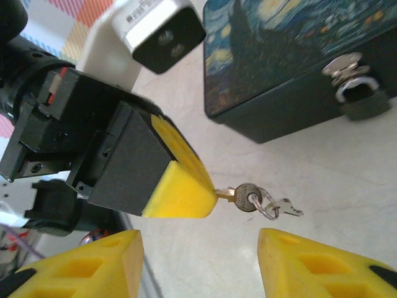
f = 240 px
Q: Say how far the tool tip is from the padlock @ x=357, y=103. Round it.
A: Right now, the padlock @ x=357, y=103 is 17 centimetres from the gripper tips.
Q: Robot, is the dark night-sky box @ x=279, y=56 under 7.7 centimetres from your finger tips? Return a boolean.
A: false
